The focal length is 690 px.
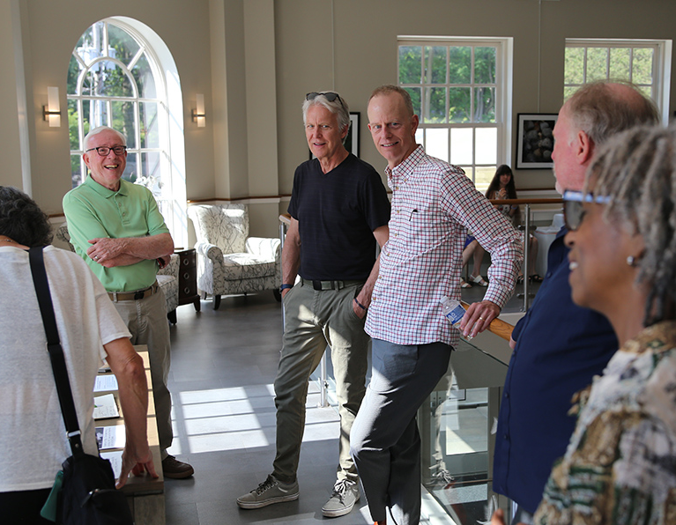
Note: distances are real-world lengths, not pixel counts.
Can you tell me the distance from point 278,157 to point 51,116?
282 centimetres

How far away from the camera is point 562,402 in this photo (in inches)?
48.3

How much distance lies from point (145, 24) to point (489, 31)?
4445 mm

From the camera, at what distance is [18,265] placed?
1525mm

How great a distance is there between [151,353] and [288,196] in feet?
19.5

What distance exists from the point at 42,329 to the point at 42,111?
6.15 m

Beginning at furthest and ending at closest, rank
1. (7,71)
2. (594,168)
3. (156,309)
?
(7,71) → (156,309) → (594,168)

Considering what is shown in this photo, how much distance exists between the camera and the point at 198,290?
7.92m

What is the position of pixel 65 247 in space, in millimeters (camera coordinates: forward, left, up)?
(6859, 2698, 144)

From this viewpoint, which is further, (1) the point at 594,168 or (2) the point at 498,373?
(2) the point at 498,373

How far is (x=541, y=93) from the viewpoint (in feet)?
31.0

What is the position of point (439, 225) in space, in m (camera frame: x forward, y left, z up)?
(2.14, -0.31, 0.11)

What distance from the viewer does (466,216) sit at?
210cm

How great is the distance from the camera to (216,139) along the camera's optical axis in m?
8.60

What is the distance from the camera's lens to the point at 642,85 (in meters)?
9.83

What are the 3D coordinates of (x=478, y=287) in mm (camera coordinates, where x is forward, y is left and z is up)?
(7623, -1549, -277)

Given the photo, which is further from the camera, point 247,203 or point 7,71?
point 247,203

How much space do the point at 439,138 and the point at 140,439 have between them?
27.0ft

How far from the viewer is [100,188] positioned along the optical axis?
3.04 m

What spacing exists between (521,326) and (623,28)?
940 cm

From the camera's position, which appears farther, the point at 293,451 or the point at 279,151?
the point at 279,151

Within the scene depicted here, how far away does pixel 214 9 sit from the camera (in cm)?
826

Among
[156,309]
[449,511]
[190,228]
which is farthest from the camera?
[190,228]
